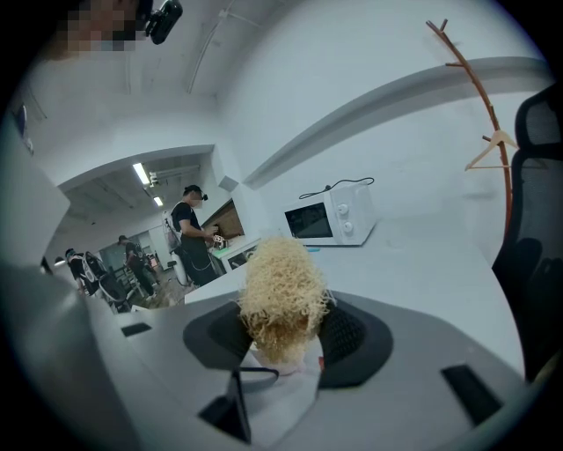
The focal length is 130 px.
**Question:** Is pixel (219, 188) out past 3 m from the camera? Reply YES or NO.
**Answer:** NO

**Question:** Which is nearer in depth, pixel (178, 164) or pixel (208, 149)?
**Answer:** Pixel (208, 149)

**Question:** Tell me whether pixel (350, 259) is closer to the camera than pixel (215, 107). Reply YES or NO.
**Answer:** YES

